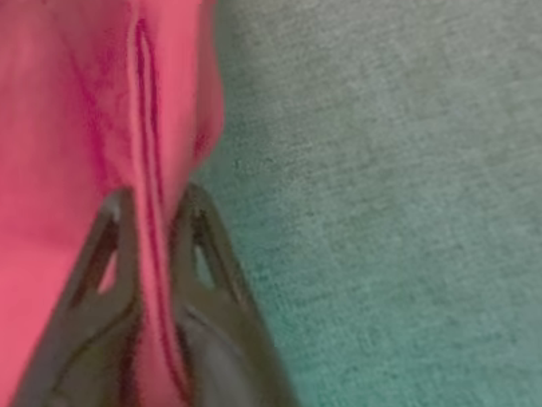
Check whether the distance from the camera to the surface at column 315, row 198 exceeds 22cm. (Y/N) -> N
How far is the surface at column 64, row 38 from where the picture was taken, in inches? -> 4in
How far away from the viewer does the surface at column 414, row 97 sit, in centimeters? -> 15cm
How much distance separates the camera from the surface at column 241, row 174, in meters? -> 0.15m
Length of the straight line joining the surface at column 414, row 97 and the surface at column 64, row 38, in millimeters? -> 79mm
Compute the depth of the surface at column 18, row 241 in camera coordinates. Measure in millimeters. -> 128mm
